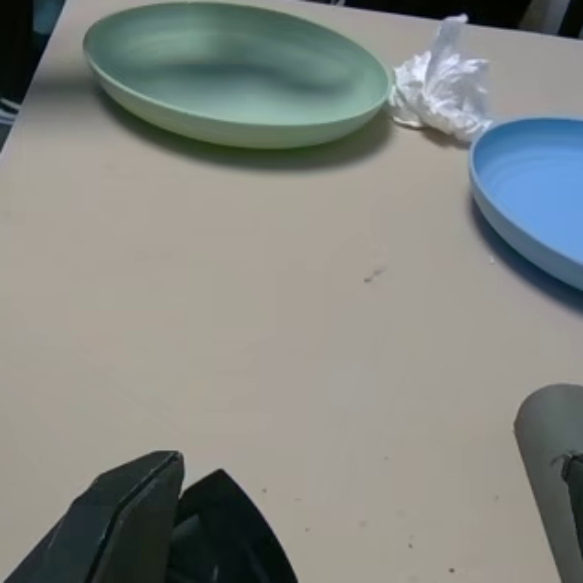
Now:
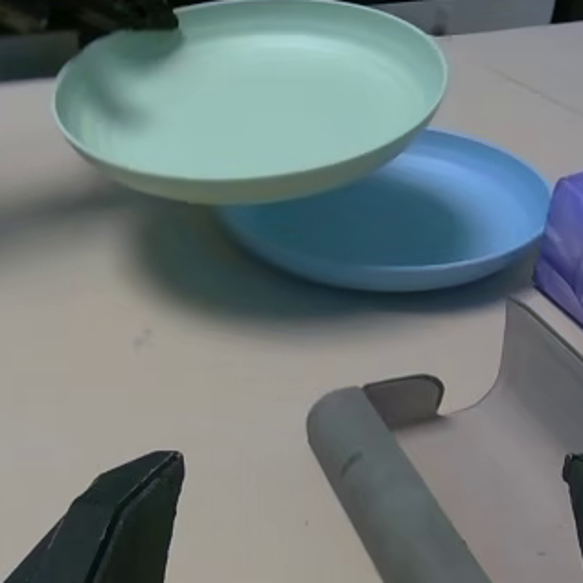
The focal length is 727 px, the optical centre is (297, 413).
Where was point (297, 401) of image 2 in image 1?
[507, 382]
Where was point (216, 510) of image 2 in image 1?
[414, 458]
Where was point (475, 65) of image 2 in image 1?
out of view
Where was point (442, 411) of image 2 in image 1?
out of view
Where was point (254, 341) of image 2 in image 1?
[476, 312]
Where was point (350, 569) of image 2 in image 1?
[530, 554]
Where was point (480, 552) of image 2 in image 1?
out of view
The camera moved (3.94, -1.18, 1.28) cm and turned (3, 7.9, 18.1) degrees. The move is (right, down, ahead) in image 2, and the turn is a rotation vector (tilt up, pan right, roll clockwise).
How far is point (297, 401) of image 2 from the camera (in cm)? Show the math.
In image 1: (507, 382)
Lens distortion: small
Corrected for the turn = (507, 382) rotated by (-3, -7.9, -18.1) degrees = (390, 374)
Parallax in x = 390 - 297 = 93 px
Pixels from centre = 390 - 297 = 93 px
Depth = (focal length * move right - pixels from centre * move ahead) / parallax = (727 * 3.94 - 93 * 1.28) / 93 = (2864.38 - 119.04) / 93 = 2745.34 / 93 = 29.5 cm
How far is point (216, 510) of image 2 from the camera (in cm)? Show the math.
In image 1: (414, 458)
Lens distortion: small
Corrected for the turn = (414, 458) rotated by (-3, -7.9, -18.1) degrees = (329, 472)
Parallax in x = 329 - 216 = 113 px
Pixels from centre = 329 - 297 = 32 px
Depth = (focal length * move right - pixels from centre * move ahead) / parallax = (727 * 3.94 - 32 * 1.28) / 113 = (2864.38 - 40.96) / 113 = 2823.42 / 113 = 25.0 cm
